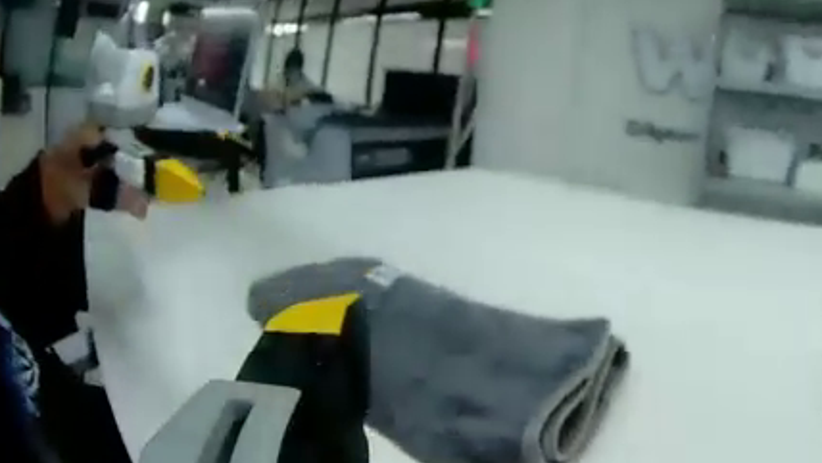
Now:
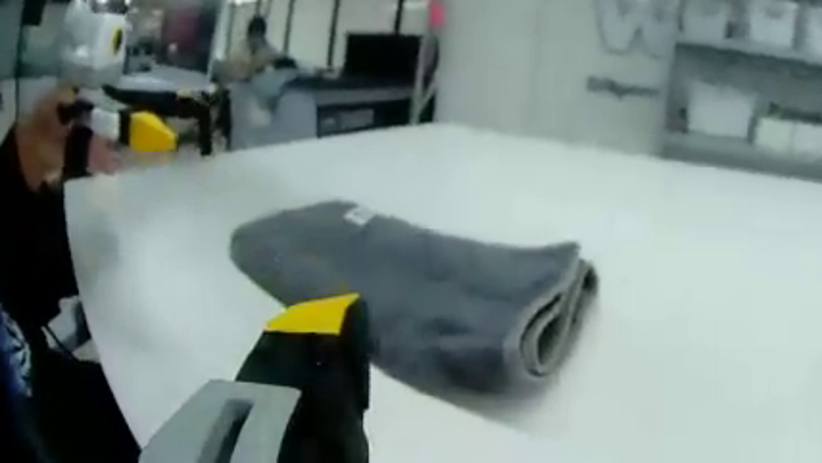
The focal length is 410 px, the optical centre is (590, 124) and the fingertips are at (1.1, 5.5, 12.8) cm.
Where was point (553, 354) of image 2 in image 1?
[574, 443]
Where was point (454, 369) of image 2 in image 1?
[471, 455]
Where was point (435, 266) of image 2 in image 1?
[458, 337]
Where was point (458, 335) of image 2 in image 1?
[477, 417]
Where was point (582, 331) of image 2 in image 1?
[609, 411]
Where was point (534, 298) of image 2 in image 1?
[559, 385]
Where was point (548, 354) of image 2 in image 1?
[569, 443]
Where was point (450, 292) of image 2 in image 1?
[472, 368]
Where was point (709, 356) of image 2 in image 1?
[739, 439]
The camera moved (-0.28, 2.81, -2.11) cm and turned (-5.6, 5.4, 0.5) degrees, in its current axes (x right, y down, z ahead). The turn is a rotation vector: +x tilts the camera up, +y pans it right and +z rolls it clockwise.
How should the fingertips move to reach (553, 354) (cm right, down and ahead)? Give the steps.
Match in image 1: (574, 443)
Lens distortion: too large to triangulate
Depth by eye ≈ 24.8 cm
Right of the camera ≈ -2.6 cm
Down from the camera ≈ 15.8 cm
Offset = (right, down, depth) − fingertips = (-2.6, 15.8, 24.8) − (1.1, 5.5, 12.8) = (-3.7, 10.3, 12.0) cm
Between the fingers? no
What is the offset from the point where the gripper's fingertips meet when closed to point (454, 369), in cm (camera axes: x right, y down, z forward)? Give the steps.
Match in image 1: (471, 455)
Lens distortion: too large to triangulate
Depth by eye ≈ 21.0 cm
Right of the camera ≈ -8.5 cm
Down from the camera ≈ 15.2 cm
Offset = (right, down, depth) − fingertips = (-8.5, 15.2, 21.0) − (1.1, 5.5, 12.8) = (-9.6, 9.7, 8.2) cm
Between the fingers? no
